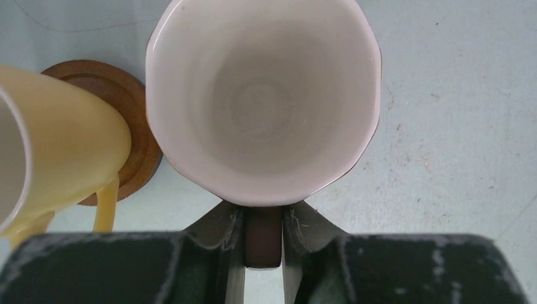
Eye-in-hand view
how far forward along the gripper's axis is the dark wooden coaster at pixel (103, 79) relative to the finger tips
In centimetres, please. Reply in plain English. Depth-wise, along the approach, the dark wooden coaster at pixel (103, 79) lies in front of the fingers by 8.9 cm.
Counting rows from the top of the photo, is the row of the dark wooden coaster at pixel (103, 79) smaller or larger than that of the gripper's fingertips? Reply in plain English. The row number is smaller for the dark wooden coaster at pixel (103, 79).
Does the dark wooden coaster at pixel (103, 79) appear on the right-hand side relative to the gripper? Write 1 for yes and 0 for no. 0
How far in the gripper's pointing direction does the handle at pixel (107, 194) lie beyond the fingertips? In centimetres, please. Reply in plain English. Ignoring sideways offset, the handle at pixel (107, 194) is ahead of the fingertips along the approach axis by 1.2 cm.
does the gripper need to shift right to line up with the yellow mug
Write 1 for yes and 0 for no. 0
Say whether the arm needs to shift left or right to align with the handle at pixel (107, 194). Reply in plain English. In this image, the handle at pixel (107, 194) sits on the gripper's left.
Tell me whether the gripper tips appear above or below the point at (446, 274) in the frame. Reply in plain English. In the frame, the gripper tips are above the point at (446, 274).
